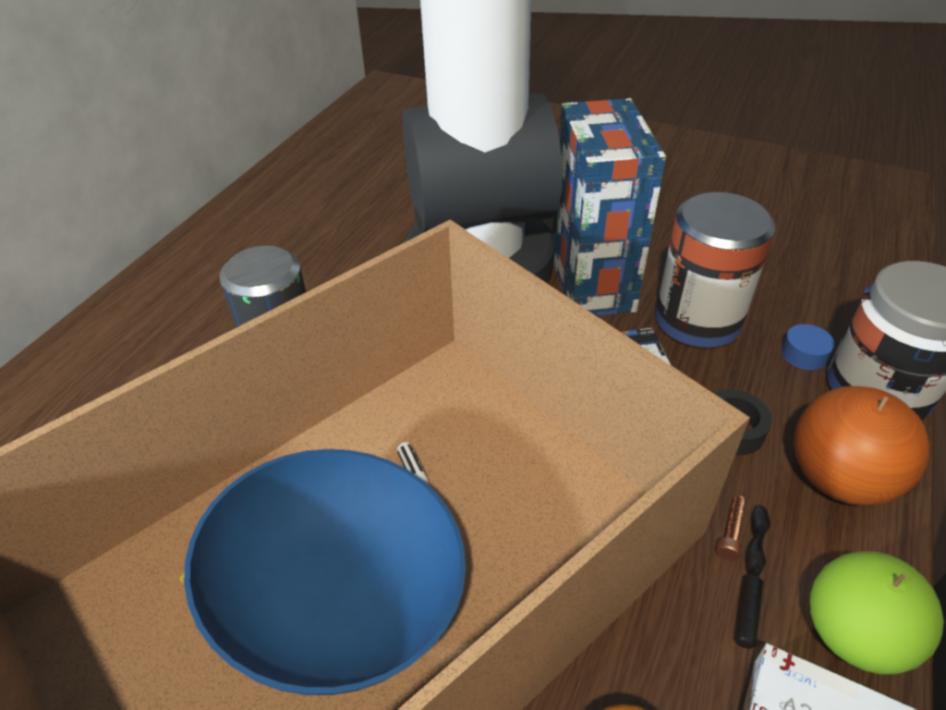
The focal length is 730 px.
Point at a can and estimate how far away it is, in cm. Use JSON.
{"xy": [712, 268], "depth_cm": 55.2}
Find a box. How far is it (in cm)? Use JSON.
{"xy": [605, 203], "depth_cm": 56.2}
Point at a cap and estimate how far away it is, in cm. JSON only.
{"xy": [807, 347], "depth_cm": 58.8}
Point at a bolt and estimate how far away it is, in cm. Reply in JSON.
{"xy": [731, 539], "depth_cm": 46.8}
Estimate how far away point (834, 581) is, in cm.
40.9
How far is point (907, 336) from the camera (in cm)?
49.6
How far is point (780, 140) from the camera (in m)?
2.46
